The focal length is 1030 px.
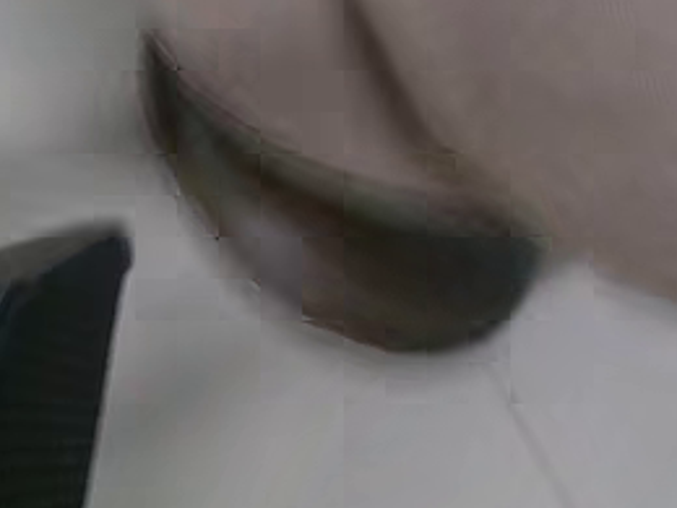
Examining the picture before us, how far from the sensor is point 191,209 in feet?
0.964

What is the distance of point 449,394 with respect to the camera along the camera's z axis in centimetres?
32.6

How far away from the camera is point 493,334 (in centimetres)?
34.7

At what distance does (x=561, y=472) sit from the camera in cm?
34.2

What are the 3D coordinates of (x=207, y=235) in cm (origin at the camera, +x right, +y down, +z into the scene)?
(-3.8, -0.5, 29.4)

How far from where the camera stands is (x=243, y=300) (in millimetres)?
293

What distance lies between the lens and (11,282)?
77mm

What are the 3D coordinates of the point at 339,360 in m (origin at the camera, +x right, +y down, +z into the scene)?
(0.000, 0.031, 0.306)

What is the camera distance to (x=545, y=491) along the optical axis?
33.5 cm

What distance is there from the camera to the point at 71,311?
8.5cm

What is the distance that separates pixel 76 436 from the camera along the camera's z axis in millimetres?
87

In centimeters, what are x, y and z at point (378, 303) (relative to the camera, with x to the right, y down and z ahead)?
(1.2, 1.5, 31.4)
